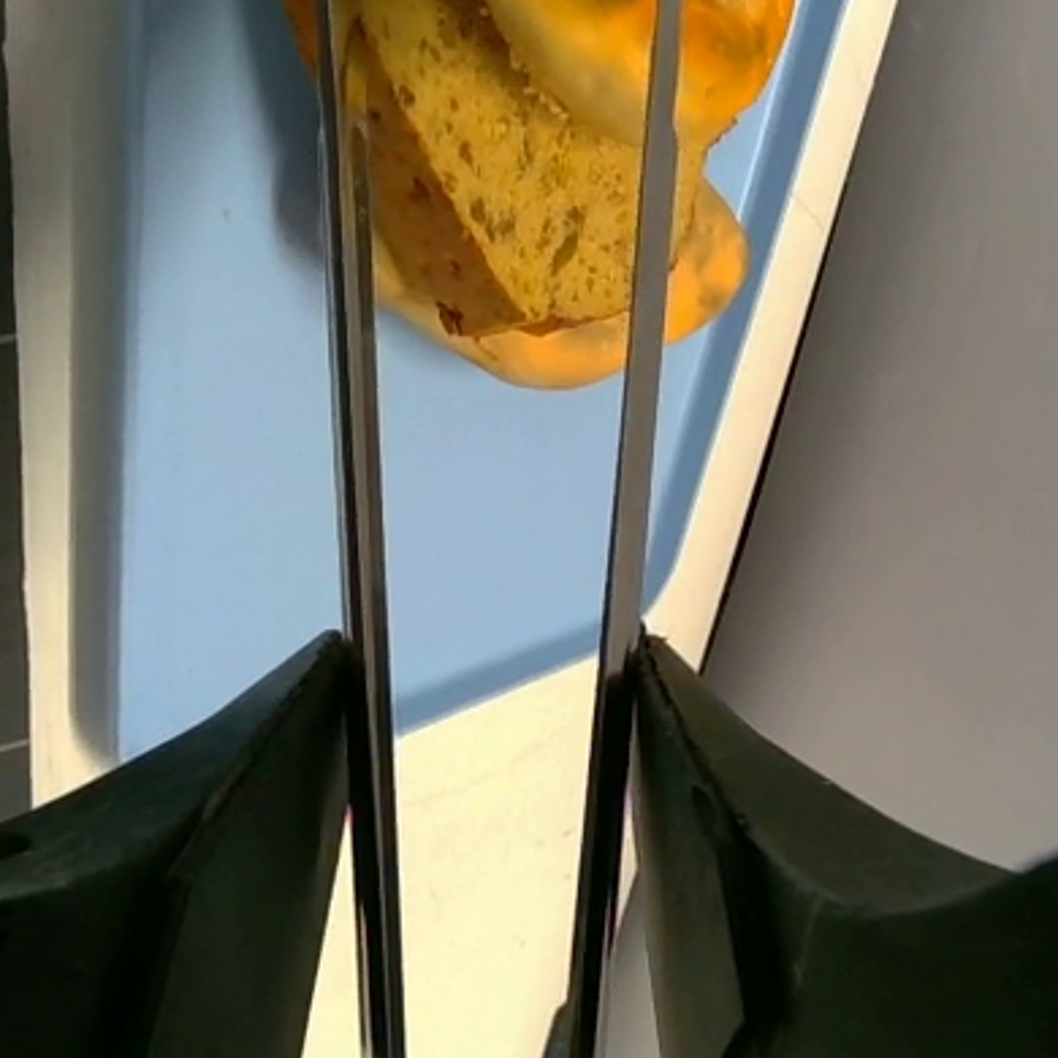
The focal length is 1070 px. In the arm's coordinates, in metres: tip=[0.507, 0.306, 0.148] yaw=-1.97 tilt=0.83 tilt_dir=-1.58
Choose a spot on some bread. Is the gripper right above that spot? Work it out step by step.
Bread: at (535, 169)
Where the gripper would land: (92, 381)
Error right in the picture ≈ 0.071 m
Error up in the picture ≈ 0.041 m
Picture right, in the arm's axes = (cos(yaw), sin(yaw)) = (cos(-1.97), sin(-1.97)) = (-0.389, -0.921)
Picture up, in the arm's axes = (-sin(yaw), cos(yaw)) = (0.921, -0.389)
Move = error right × picture right + error up × picture up = 0.071 × (-0.389, -0.921) + 0.041 × (0.921, -0.389) = (0.010, -0.081) m
Target = tip + move = (0.507, 0.306) + (0.010, -0.081) = (0.517, 0.225) m
Length of the move = √(0.010² + (-0.081)²) = 0.082 m
Lined up (within 0.02 m)? 0.082 ≥ 0.02, so no
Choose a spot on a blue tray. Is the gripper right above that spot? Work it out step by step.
Blue tray: at (212, 410)
Where the gripper would land: (92, 381)
Error right in the picture ≈ 0.025 m
Error up in the picture ≈ -0.016 m
Picture right, in the arm's axes = (cos(yaw), sin(yaw)) = (cos(-1.97), sin(-1.97)) = (-0.389, -0.921)
Picture up, in the arm's axes = (-sin(yaw), cos(yaw)) = (0.921, -0.389)
Move = error right × picture right + error up × picture up = 0.025 × (-0.389, -0.921) + (-0.016) × (0.921, -0.389) = (-0.024, -0.017) m
Target = tip + move = (0.507, 0.306) + (-0.024, -0.017) = (0.483, 0.289) m
Length of the move = √((-0.024)² + (-0.017)²) = 0.029 m
Lined up (within 0.02 m)? 0.029 ≥ 0.02, so no
